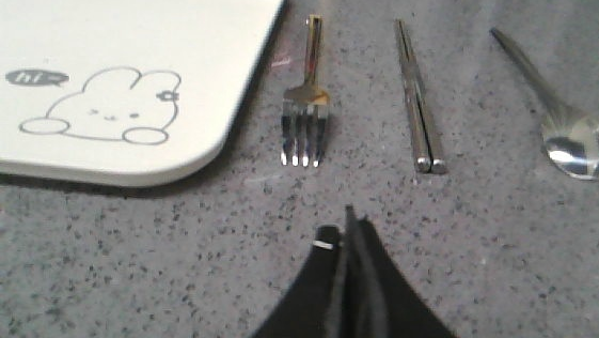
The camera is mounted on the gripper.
The tray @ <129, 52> sits 0.25 meters from the gripper's fingertips.
The slim silver utensil handle @ <551, 101> sits 0.23 meters from the gripper's fingertips.
